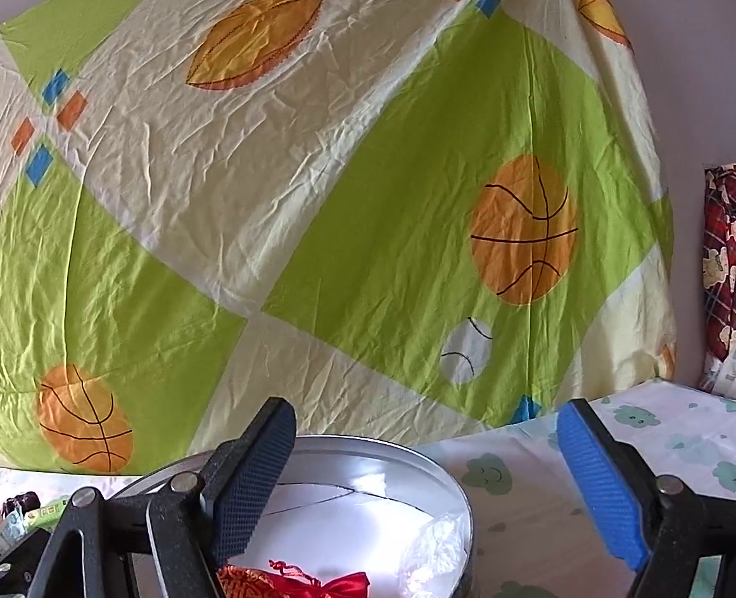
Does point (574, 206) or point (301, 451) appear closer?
point (301, 451)

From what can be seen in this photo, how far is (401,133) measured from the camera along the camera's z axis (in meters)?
0.368

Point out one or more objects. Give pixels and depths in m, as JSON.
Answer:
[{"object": "round silver metal tin", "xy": [459, 495], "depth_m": 0.210}]

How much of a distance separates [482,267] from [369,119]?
0.194 metres

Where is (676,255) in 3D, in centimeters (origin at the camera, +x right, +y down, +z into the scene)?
(44.2, -6.4, 43.2)

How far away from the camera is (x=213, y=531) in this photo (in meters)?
0.068

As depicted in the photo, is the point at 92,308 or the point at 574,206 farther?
the point at 574,206

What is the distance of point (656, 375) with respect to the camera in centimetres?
41.3

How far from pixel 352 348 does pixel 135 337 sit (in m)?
0.231

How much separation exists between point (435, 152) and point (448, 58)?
0.112 m

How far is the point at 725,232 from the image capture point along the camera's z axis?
1.302 ft

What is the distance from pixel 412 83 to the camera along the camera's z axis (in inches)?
14.01

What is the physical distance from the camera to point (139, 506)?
69 millimetres

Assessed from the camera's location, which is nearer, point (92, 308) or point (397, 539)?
point (397, 539)

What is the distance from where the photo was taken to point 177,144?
335 millimetres

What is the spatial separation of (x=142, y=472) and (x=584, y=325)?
570mm

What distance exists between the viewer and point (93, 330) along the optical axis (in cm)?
33.6

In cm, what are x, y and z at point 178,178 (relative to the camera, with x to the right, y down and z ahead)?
(-18.9, -11.5, 33.9)
